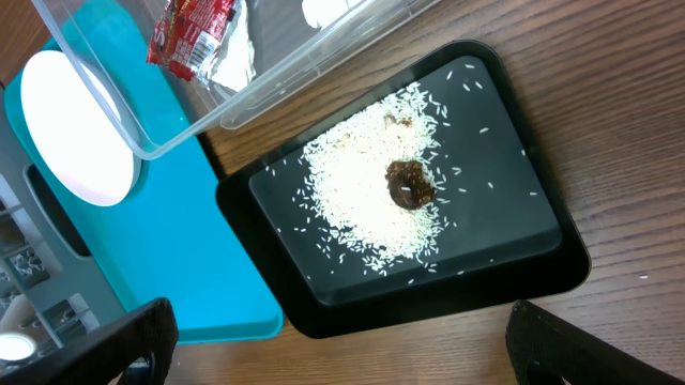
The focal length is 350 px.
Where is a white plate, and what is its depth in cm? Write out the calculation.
Location: (87, 154)
Opposite edges: (25, 67), (120, 200)
Size in the image = √((120 − 25)² + (200 − 67)²) = 163 px
Physical size ≈ 18.7 cm
Distance = focal length × physical size ÷ size in the image = 350 × 18.7 ÷ 163 = 40.2 cm
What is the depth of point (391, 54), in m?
0.266
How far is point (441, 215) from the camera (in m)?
0.293
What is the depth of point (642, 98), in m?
0.217
